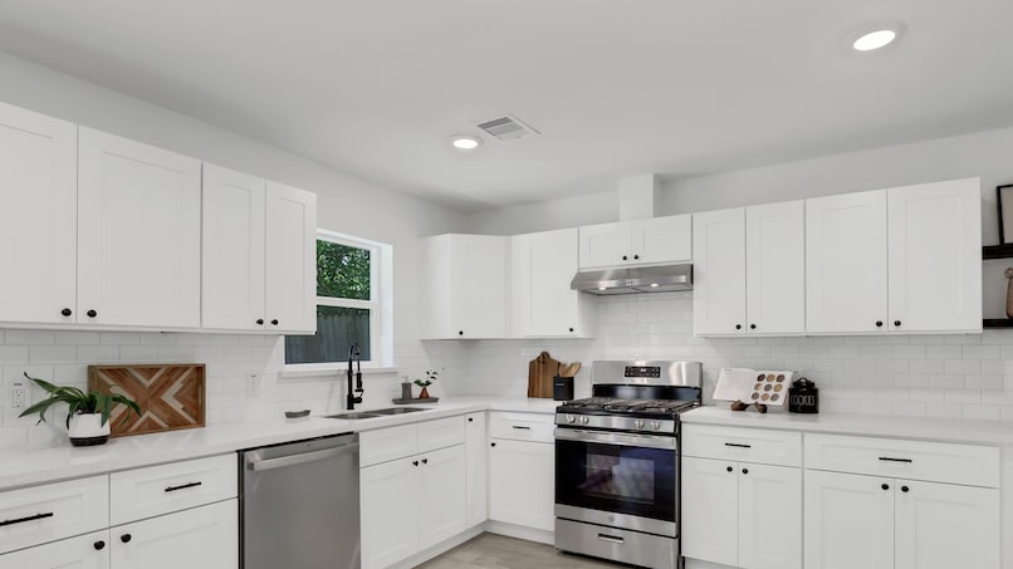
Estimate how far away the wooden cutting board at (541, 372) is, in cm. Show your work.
Opposite edges: (545, 350), (534, 398)
Physical size ≈ 40.0 cm
Size in the image = √((545 − 534)² + (398 − 350)²) = 49 px
Focal length ≈ 560 px
Depth = focal length × physical size ÷ size in the image = 560 × 40.0 ÷ 49 = 457.1 cm
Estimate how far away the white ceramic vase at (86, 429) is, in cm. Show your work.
Opposite edges: (67, 429), (110, 429)
Physical size ≈ 17.9 cm
Size in the image = 110 − 67 = 43 px
Depth = focal length × physical size ÷ size in the image = 560 × 17.9 ÷ 43 = 233.1 cm
